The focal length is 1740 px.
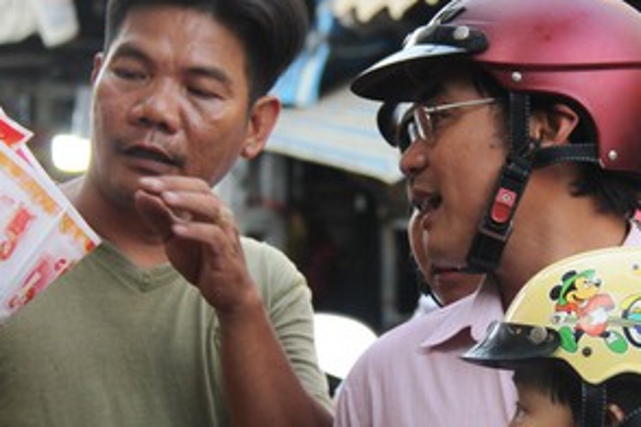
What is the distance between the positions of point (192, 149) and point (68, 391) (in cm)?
44

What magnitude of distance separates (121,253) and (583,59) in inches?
33.8

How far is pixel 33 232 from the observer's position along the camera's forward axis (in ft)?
8.13

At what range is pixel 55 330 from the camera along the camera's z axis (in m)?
2.78

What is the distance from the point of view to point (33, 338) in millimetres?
2764

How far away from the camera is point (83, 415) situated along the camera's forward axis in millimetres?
2741

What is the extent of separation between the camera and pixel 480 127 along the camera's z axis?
2.48 m

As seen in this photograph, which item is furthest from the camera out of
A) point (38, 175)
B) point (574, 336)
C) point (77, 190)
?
point (77, 190)

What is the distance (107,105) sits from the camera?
289 centimetres

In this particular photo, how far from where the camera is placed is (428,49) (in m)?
2.48

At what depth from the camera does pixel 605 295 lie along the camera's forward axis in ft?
6.58

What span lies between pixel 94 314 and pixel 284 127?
845 cm

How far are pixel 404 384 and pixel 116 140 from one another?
26.0 inches

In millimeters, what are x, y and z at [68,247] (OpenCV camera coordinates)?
(-357, 49, 2510)

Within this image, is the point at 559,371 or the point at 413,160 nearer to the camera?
the point at 559,371

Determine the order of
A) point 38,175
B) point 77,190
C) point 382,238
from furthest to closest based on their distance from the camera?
point 382,238 > point 77,190 > point 38,175

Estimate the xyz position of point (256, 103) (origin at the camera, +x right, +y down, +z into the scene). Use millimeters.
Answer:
(-111, -191, 3066)

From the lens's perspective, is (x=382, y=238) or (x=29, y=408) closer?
(x=29, y=408)

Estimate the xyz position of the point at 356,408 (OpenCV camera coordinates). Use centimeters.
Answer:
(5, 29, 260)

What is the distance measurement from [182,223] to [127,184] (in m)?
0.29

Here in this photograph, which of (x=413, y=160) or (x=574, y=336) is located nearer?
(x=574, y=336)

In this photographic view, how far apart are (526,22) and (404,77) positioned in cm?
20

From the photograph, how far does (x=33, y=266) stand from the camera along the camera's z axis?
249cm
